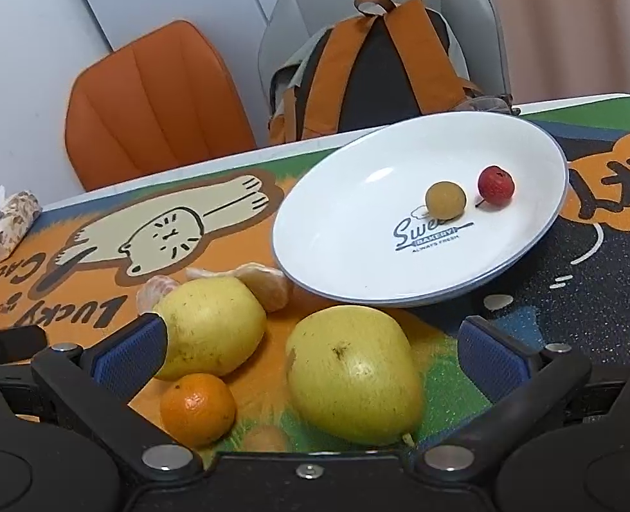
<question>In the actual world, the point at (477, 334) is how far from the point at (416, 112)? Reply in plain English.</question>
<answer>584 millimetres or so.</answer>
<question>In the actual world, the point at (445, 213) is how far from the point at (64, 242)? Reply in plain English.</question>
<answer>519 millimetres or so.</answer>
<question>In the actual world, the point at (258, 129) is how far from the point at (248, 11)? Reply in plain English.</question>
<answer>296 millimetres or so.</answer>
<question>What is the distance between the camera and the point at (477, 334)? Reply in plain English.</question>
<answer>Close to 119 millimetres.</answer>
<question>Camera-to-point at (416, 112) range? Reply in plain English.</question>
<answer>It's roughly 650 millimetres from the lens.</answer>
